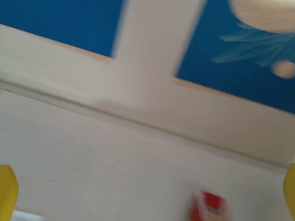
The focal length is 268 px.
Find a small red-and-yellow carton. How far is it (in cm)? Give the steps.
Pixel: (209, 218)
Endpoints: (188, 216), (229, 216)
Apparent span = 229 − 188 = 41 px
Actual span ≈ 6.1 cm
Depth = focal length × actual span / apparent span = 268 × 6.1 / 41 = 39.9 cm
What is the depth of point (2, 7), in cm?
50.3
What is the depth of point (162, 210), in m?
0.435
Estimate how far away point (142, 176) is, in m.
0.478
